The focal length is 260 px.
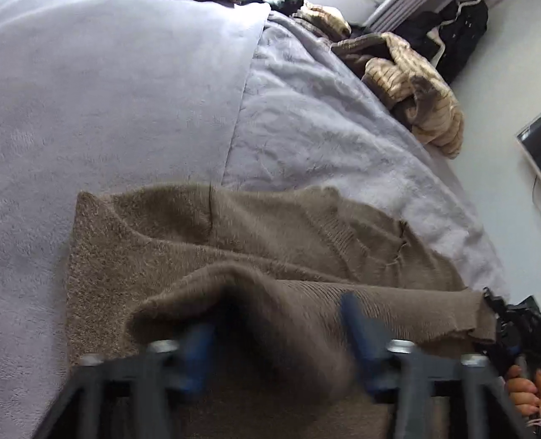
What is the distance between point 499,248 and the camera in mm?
920

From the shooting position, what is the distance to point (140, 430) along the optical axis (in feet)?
0.127

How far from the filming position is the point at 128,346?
91 millimetres

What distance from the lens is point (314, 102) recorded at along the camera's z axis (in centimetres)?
32.7

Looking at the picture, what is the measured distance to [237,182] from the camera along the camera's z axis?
0.193 metres

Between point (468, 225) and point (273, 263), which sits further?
point (468, 225)

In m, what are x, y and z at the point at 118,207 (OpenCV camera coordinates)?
(-0.086, -0.007, 0.129)

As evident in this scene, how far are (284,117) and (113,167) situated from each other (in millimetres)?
181

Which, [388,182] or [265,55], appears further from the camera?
[265,55]

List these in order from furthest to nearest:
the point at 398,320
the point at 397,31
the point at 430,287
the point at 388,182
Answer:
the point at 397,31 > the point at 388,182 > the point at 430,287 > the point at 398,320

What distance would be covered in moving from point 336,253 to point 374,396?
135 millimetres

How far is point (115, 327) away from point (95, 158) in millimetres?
105

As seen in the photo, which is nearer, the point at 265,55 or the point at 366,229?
the point at 366,229

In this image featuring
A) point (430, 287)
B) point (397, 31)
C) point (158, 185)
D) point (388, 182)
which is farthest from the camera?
point (397, 31)

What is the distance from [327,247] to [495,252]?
0.590 m

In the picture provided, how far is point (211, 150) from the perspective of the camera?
0.634ft

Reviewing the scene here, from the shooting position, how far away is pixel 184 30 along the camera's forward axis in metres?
0.262

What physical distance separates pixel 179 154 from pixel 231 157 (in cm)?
4.4

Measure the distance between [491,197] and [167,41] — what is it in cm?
149.5

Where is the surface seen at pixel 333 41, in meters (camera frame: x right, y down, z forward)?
(0.177, -0.530, 0.619)

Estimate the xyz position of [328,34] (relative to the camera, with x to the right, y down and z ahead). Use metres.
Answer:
(0.164, -0.554, 0.617)

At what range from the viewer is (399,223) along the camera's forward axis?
0.274 metres

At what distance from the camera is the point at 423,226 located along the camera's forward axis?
31.1 centimetres
